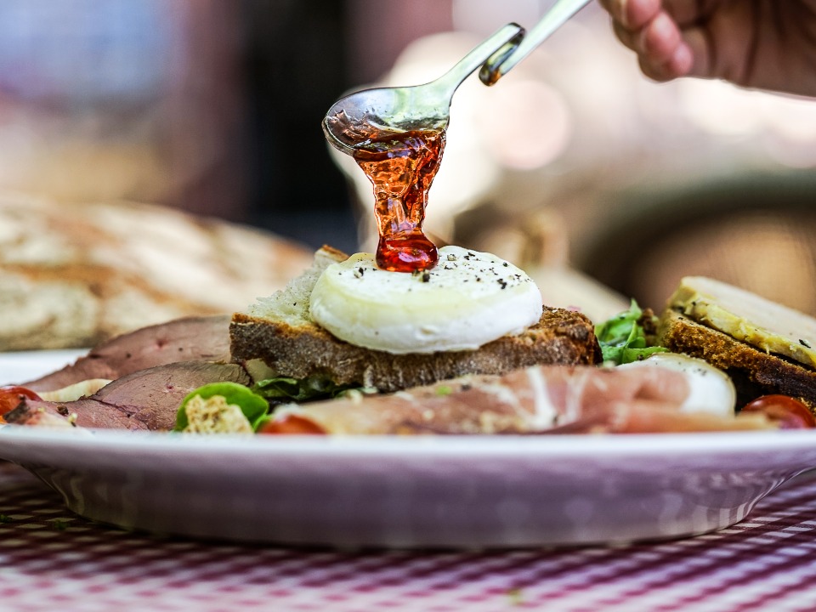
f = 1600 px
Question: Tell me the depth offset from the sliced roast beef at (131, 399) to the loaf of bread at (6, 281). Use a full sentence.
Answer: From the camera, the loaf of bread at (6, 281) is more distant than the sliced roast beef at (131, 399) by 6.8in.

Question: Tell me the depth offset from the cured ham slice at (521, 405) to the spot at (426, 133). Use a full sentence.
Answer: From the camera, the spot at (426, 133) is more distant than the cured ham slice at (521, 405) by 3.3in.

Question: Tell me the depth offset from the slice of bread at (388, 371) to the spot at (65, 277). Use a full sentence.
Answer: From the camera, the spot at (65, 277) is more distant than the slice of bread at (388, 371) by 8.9in.

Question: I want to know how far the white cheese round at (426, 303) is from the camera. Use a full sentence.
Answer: The white cheese round at (426, 303) has a depth from the camera of 17.4in.

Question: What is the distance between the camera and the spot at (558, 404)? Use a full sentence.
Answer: In camera coordinates, the spot at (558, 404) has a depth of 16.3in.

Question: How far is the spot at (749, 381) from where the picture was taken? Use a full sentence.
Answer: The z-distance from the camera to the spot at (749, 381) is 18.9in.

